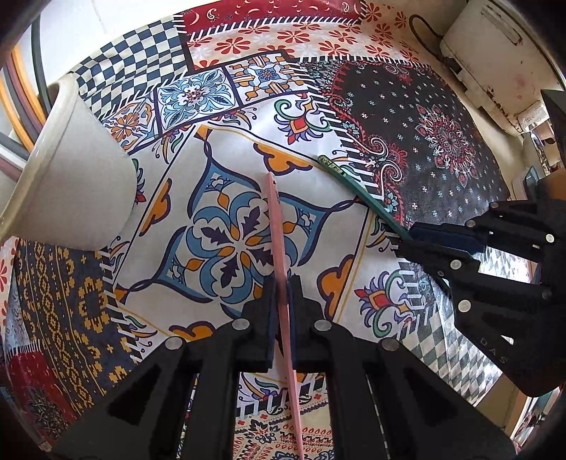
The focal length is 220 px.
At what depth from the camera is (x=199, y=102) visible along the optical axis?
0.484 ft

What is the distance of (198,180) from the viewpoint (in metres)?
0.135

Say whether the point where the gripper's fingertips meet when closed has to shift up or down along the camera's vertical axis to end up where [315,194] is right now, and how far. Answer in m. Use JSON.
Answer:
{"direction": "up", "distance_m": 0.057}

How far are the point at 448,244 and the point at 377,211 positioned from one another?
56 millimetres

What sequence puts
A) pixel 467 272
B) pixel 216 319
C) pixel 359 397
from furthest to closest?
pixel 216 319 > pixel 467 272 > pixel 359 397

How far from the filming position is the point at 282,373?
11.6cm

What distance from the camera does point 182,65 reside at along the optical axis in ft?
0.516

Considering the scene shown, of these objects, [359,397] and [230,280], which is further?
[230,280]

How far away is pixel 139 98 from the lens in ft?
0.476

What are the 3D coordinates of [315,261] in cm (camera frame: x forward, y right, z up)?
(13.3, 2.0, -2.1)

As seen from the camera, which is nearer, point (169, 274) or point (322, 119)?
point (169, 274)

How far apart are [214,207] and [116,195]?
0.067 m

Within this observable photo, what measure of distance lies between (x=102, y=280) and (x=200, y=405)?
0.131 meters

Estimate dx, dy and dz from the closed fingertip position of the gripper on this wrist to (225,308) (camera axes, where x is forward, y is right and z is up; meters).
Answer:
(-0.009, -0.035, -0.014)

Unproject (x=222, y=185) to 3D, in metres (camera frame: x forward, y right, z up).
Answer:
(0.137, -0.040, 0.028)

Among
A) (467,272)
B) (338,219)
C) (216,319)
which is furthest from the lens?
(338,219)

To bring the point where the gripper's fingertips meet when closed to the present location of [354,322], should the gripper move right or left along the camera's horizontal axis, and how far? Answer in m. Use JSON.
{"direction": "right", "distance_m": 0.047}

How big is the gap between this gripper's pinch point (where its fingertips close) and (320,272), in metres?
0.024

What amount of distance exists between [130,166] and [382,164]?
190 millimetres

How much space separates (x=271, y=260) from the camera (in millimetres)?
130

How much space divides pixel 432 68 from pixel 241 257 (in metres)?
0.390

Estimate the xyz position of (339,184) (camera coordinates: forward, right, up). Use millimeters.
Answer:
(146, 39, 30)

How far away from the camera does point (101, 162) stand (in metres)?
0.085

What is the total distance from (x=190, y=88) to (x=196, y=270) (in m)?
0.156

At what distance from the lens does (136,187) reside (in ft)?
0.415

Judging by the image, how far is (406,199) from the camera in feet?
0.495
